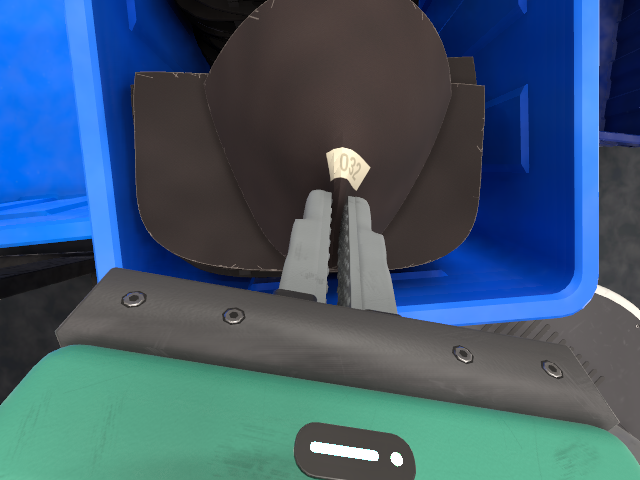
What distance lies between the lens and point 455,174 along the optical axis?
0.937 feet

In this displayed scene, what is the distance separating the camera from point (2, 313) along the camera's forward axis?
2.814ft

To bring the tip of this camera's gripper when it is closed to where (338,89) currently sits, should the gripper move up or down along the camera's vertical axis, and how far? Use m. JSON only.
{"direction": "up", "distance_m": 0.057}

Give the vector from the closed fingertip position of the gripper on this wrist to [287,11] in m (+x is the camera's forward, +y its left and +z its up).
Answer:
(0.019, 0.025, 0.109)

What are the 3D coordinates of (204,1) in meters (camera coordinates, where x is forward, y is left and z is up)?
(0.343, 0.116, 0.241)

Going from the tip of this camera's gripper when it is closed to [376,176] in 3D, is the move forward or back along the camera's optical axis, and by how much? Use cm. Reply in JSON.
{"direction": "forward", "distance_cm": 2.2}

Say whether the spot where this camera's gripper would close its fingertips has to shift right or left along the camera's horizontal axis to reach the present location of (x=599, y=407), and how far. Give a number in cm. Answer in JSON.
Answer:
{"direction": "right", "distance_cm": 5.0}

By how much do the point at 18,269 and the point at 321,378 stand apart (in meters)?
0.78

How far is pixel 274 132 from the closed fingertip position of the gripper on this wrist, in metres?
0.06

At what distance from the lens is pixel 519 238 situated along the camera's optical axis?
1.113 ft

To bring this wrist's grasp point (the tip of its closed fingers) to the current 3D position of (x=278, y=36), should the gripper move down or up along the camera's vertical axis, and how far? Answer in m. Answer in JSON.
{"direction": "up", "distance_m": 0.096}

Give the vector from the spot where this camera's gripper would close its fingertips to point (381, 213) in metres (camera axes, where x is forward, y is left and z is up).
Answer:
(0.073, -0.036, 0.005)

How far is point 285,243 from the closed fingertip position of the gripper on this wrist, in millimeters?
79

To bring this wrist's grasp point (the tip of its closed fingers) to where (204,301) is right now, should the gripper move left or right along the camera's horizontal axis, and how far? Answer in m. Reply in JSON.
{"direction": "left", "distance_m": 0.032}

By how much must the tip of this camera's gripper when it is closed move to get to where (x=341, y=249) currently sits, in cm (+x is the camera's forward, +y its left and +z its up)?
(-1.9, -0.2, -1.8)

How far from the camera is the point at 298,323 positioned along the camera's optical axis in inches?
2.88

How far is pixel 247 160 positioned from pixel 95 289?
7.01 inches

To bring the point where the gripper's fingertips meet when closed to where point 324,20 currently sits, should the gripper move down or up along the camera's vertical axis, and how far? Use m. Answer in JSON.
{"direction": "up", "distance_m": 0.098}

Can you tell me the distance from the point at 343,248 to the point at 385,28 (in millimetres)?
123

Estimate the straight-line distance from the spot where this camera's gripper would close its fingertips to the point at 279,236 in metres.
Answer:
0.09
